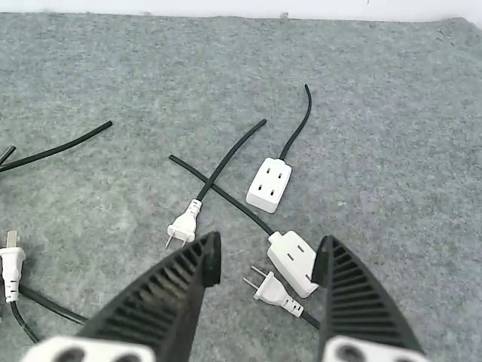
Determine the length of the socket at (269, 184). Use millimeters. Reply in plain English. From one end to the other, the socket at (269, 184) is roughly 52 millimetres.
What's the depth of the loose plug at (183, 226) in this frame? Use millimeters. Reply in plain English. From the lens, the loose plug at (183, 226) is about 289 millimetres away.
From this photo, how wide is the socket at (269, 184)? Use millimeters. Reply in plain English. The span of the socket at (269, 184) from edge to edge is 30 millimetres.
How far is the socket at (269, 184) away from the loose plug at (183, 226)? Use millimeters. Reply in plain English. Going straight from the socket at (269, 184) to the loose plug at (183, 226) covers 85 millimetres.
